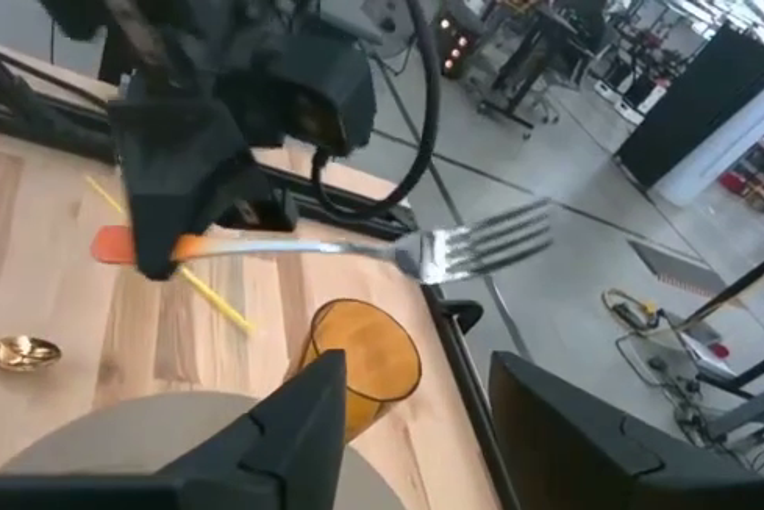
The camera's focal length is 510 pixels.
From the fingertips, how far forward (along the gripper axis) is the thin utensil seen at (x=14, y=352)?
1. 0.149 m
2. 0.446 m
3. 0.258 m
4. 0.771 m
3. 0.258 m
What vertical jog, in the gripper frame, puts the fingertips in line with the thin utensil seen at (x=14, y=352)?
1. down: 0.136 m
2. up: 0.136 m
1. down: 0.136 m
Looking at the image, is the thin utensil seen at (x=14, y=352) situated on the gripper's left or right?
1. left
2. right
1. left
